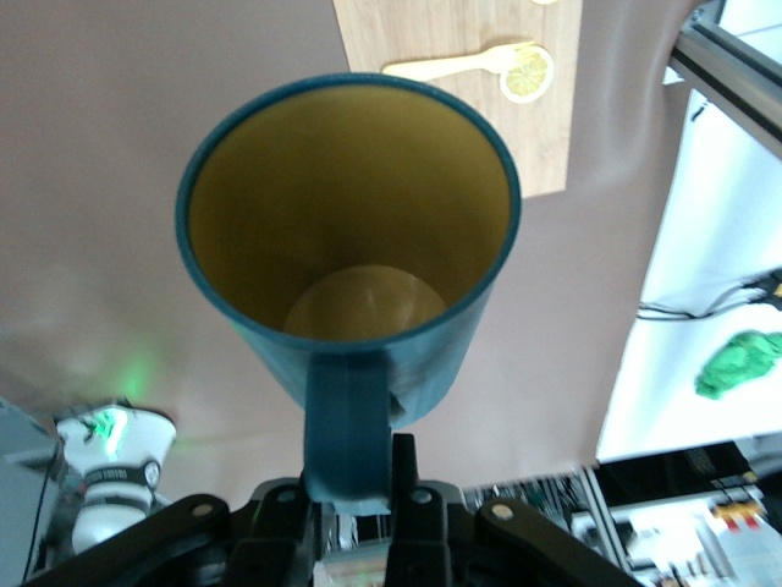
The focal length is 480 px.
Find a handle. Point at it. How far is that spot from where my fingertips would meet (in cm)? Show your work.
Where the fingertips would meet: pixel (365, 477), depth ≈ 16.4 cm
Handle: pixel (348, 396), depth ≈ 10.2 cm
Ahead = object depth - fingertip depth = 10.2 - 16.4 = -6.2 cm
Right of the fingertips ≈ 0.0 cm
Down from the fingertips ≈ -4.1 cm
Distance = sqrt(ahead^2 + right^2 + down^2) = sqrt((-6.2)^2 + 0.0^2 + (-4.1)^2) = 7.4 cm
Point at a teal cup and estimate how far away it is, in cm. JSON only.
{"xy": [348, 207], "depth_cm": 17.3}
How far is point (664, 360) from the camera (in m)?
1.005
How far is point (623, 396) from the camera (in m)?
1.109
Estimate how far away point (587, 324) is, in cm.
88.1
